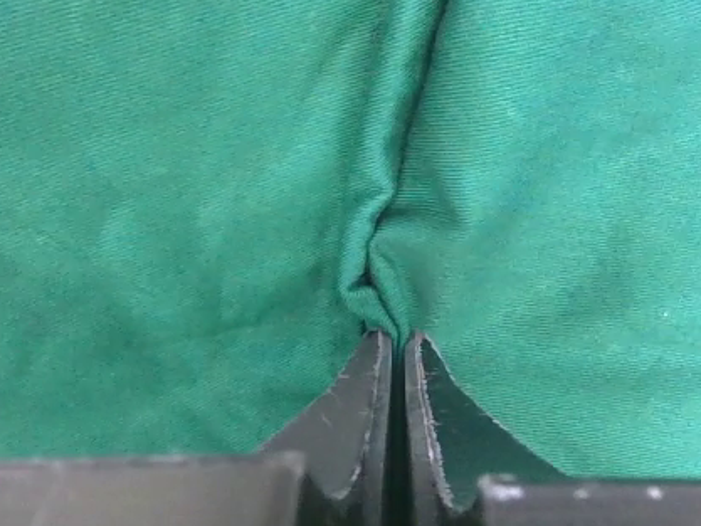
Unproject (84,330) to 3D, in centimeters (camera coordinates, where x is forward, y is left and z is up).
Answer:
(13.9, 5.4, -1.4)

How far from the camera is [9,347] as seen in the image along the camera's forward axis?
13.6 centimetres

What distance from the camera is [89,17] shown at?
4.61 inches

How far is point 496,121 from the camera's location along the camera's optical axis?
129mm

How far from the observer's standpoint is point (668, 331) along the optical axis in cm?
14.3

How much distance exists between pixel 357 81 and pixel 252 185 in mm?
29

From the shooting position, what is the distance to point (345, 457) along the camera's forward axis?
79 mm

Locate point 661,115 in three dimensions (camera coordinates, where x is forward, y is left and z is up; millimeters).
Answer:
(134, -65, 31)

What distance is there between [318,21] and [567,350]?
8.6 cm

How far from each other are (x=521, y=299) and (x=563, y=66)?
0.160 feet

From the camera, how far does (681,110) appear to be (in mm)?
134

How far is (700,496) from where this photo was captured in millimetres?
32

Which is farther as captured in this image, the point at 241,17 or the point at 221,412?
the point at 221,412

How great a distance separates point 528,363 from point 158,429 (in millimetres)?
82

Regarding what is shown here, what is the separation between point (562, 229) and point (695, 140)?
3.4cm

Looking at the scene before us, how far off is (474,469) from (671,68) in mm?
100

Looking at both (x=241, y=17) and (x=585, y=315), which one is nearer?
(x=241, y=17)

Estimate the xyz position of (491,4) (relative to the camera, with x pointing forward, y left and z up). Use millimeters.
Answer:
(121, -26, 48)

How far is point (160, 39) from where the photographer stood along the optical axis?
0.12 m

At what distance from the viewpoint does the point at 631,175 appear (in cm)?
13.6
